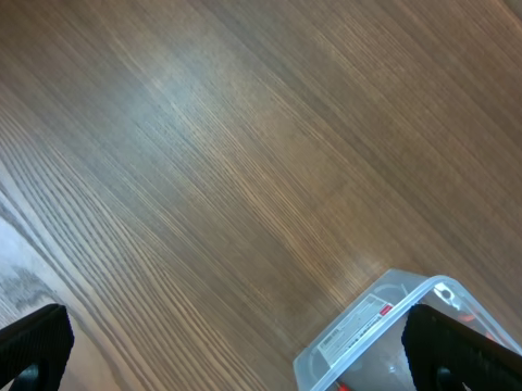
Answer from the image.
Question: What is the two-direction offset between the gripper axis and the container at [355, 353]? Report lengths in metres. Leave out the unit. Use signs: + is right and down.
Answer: [0.097, 0.180]

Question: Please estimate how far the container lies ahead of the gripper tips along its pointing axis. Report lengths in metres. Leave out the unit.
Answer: 0.139

